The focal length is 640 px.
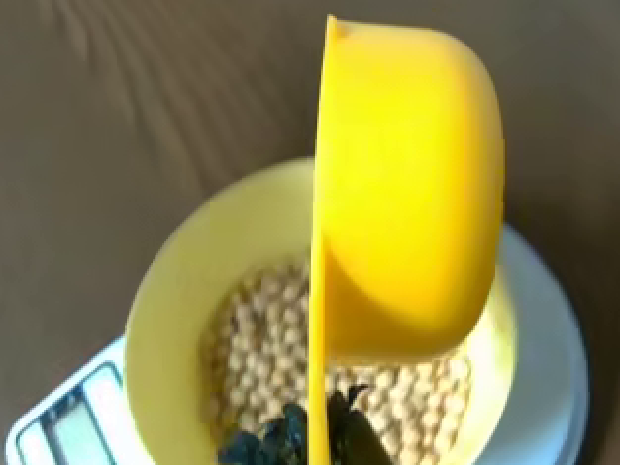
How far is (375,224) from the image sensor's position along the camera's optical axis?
0.099 meters

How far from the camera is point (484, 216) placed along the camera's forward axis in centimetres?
10.3

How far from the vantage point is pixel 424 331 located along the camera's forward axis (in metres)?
0.106

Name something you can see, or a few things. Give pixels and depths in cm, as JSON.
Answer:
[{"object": "bowl", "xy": [169, 331], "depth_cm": 21.9}, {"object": "scale", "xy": [38, 430], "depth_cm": 26.8}]

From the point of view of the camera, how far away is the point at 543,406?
0.208 meters

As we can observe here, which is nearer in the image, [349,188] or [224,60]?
[349,188]

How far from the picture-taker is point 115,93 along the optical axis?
0.386m

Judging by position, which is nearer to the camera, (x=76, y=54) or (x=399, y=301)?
(x=399, y=301)

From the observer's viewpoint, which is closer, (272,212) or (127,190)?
(272,212)

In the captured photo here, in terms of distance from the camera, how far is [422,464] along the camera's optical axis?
20.2 centimetres

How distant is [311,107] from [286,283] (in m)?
0.136

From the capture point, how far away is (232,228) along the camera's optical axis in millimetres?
229

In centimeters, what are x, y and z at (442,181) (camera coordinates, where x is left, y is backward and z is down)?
(-2.1, -10.1, -0.8)

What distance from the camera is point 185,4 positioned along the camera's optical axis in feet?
1.354

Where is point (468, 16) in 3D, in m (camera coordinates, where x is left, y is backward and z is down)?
(-0.086, -0.351, -0.117)

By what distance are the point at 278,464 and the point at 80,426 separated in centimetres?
21.4

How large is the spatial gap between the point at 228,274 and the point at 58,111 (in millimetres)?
216

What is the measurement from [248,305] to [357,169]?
0.477ft
